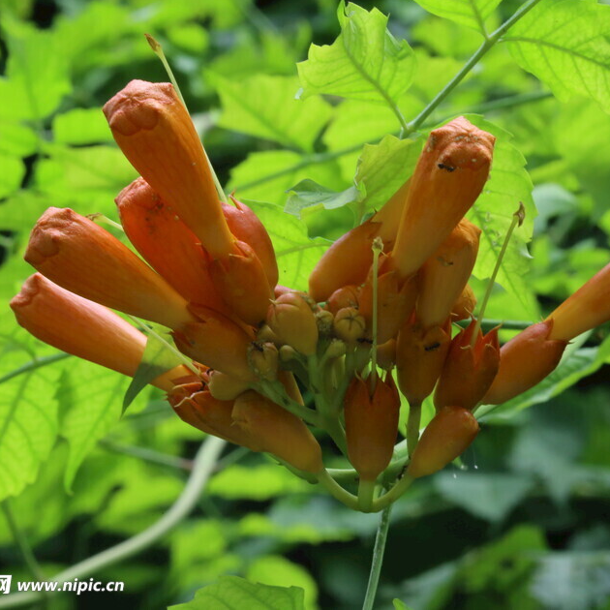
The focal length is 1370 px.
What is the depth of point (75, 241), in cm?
30.3
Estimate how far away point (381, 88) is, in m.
0.353
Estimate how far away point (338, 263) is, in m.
0.327
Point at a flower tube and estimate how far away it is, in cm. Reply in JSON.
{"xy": [169, 157], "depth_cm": 30.2}
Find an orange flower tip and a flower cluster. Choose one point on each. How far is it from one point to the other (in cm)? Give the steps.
Orange flower tip: pixel (138, 106), depth: about 29.8 cm
Flower cluster: pixel (328, 323), depth: about 32.0 cm
Gap across the image: about 6.2 cm
Depth gap = 32.0 - 29.8 = 2.2 cm
Distance = sqrt(gap across the image^2 + depth gap^2) = sqrt(6.2^2 + 2.2^2) = 6.6 cm
